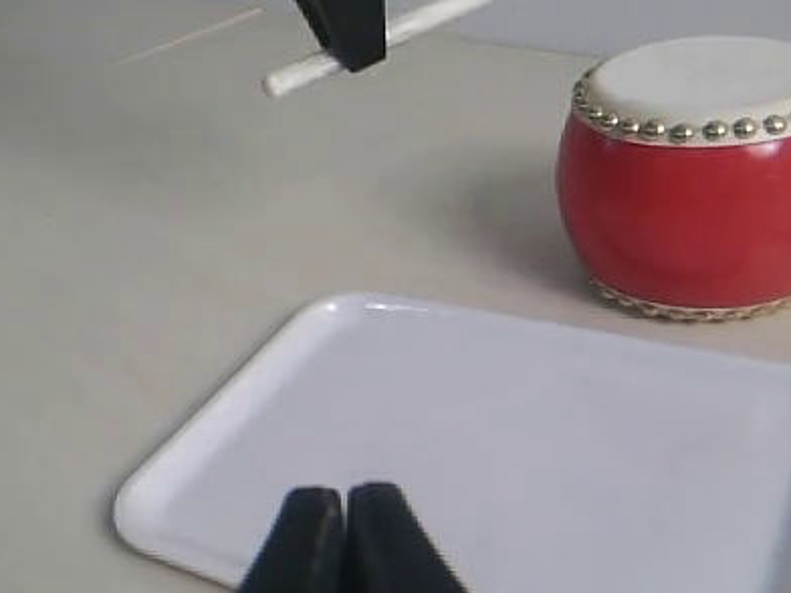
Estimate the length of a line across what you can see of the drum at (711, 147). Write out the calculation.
Actual span ~ 14.3 cm
Endpoints: (711, 37), (711, 319)
Apparent span = 319 - 37 = 282 px
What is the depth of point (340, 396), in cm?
46.7
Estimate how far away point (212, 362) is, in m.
0.51
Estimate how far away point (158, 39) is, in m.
1.05
